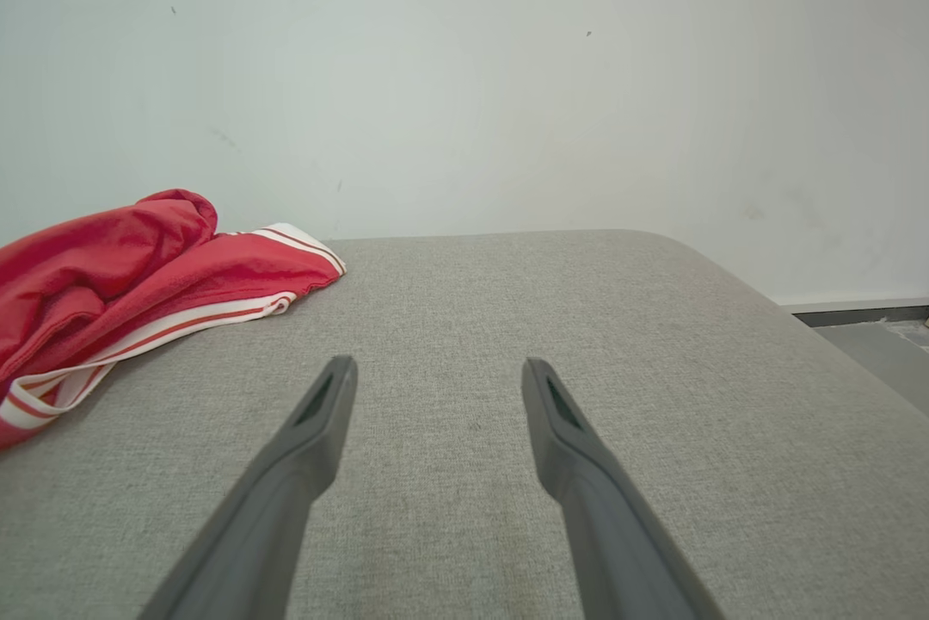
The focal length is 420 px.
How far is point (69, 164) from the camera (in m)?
0.60
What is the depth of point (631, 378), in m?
0.24
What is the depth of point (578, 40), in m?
0.57
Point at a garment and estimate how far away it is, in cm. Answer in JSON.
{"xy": [19, 328], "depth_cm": 19.1}
